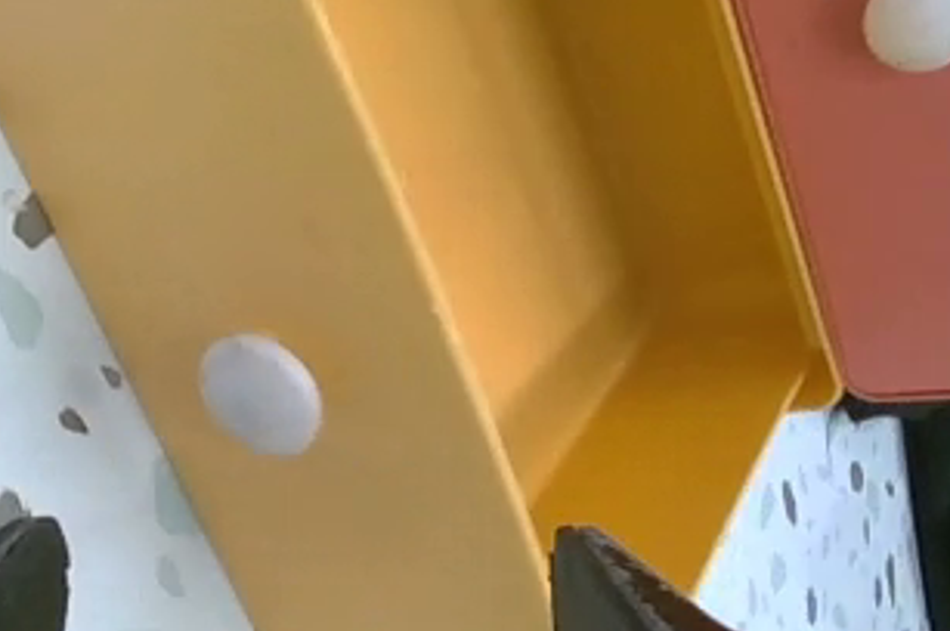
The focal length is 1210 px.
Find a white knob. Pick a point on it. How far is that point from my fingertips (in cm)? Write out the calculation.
Where the fingertips would meet: at (305, 546), depth ≈ 14.8 cm
White knob: at (261, 394), depth ≈ 18.8 cm
Forward = object depth - fingertip depth = 18.8 - 14.8 = 4.0 cm
Right of the fingertips ≈ -0.9 cm
Down from the fingertips ≈ -1.7 cm
Total distance = √(forward² + right² + down²) = √(4.0² + (-0.9)² + (-1.7)²) = 4.4 cm
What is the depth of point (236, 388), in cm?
19.0
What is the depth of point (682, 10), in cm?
28.1
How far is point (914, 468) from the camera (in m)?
0.64
